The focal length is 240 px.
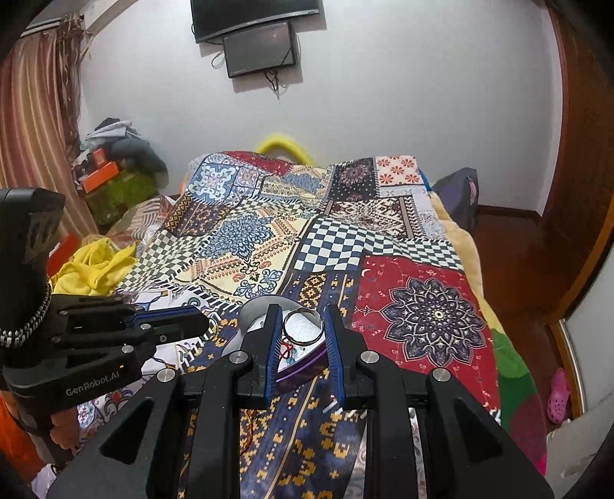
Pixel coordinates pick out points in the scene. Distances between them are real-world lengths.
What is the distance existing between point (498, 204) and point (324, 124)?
1.38 metres

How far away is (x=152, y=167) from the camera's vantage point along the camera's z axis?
1431mm

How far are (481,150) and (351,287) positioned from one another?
153.4 cm

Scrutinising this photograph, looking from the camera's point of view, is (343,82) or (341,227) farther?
(343,82)

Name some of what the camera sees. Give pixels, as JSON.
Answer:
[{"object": "silver ring", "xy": [303, 327]}]

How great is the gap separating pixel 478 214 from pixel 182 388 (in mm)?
1910

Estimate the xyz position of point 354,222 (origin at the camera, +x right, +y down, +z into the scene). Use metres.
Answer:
(0.113, -0.064, 0.474)

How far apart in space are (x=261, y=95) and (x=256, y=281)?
1.28 m

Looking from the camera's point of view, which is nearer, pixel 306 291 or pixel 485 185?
pixel 306 291

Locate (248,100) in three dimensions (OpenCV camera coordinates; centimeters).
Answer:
(-30.4, -90.6, 117.1)

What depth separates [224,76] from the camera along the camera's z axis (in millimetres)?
1074

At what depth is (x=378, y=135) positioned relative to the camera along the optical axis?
1196mm

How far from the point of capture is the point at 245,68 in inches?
38.70

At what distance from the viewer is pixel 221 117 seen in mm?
1252

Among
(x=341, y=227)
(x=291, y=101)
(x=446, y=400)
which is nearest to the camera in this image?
(x=446, y=400)

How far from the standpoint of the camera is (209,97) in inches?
45.94

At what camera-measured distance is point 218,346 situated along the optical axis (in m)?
0.23

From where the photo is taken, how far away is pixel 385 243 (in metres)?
0.35
